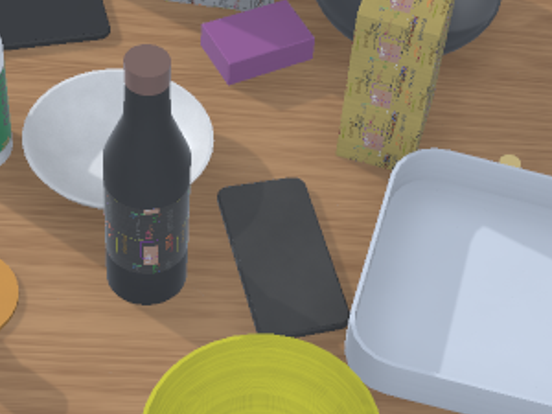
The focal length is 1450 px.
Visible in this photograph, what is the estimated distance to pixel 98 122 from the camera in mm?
1224

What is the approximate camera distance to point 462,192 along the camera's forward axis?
1.208 meters

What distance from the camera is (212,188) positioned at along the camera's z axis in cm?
119.6

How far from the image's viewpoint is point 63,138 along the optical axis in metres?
1.207

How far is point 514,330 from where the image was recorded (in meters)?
1.122

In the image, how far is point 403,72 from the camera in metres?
1.132

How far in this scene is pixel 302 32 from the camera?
4.195ft

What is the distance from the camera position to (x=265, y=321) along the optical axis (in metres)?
1.107

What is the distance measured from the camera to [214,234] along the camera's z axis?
116.6cm
